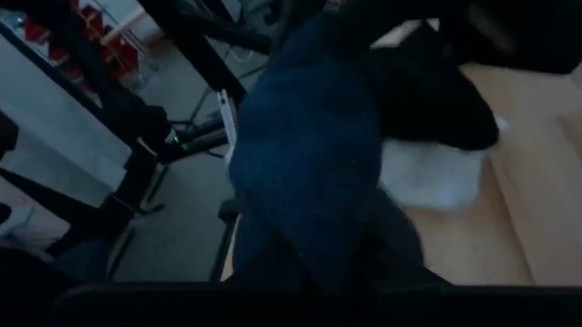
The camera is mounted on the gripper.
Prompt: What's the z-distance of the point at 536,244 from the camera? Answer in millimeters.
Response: Estimated at 260 mm.

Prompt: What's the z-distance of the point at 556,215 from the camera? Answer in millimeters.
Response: Estimated at 265 mm.

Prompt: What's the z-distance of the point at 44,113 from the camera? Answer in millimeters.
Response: Estimated at 1880 mm.

